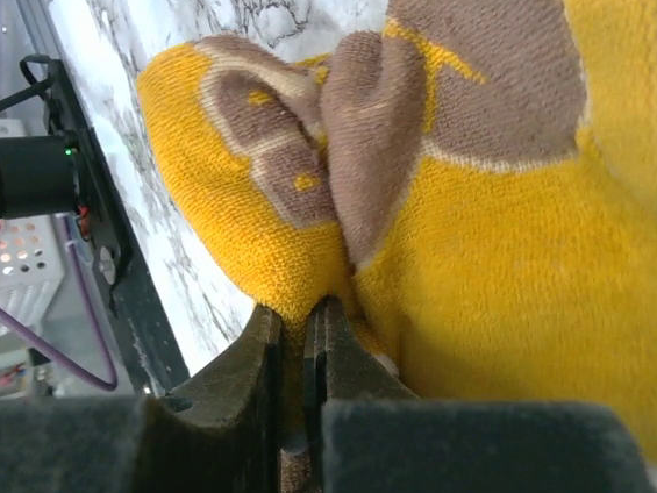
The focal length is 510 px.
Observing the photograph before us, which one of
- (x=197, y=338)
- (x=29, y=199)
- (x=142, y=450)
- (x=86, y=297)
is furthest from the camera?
(x=86, y=297)

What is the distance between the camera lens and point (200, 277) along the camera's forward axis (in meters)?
0.28

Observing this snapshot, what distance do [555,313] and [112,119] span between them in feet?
1.08

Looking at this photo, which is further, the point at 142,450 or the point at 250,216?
the point at 250,216

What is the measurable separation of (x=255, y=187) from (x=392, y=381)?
2.54 inches

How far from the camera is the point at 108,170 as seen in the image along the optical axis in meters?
0.37

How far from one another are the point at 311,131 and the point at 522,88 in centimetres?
5.4

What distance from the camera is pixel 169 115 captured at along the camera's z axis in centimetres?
12.9

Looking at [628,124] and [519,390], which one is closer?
[628,124]

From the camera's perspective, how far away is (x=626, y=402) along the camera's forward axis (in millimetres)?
95

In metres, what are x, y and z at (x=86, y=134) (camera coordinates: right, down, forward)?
(-0.192, -0.089, 0.397)

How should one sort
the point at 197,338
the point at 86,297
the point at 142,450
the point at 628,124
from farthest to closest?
the point at 86,297, the point at 197,338, the point at 628,124, the point at 142,450

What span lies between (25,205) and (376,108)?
353 millimetres

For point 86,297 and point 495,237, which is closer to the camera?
point 495,237

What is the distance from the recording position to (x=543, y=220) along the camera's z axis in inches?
4.02

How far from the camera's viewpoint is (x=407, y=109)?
11.6 centimetres

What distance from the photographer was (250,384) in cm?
8.2

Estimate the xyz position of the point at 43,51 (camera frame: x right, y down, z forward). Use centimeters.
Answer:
(-26.6, -18.2, 46.4)

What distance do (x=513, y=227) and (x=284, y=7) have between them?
12.1 cm

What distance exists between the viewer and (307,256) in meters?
0.13

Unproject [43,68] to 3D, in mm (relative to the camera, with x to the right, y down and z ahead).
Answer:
(-257, -161, 449)

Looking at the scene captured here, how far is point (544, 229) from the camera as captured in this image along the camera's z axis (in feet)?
0.34

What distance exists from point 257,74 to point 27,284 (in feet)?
1.75
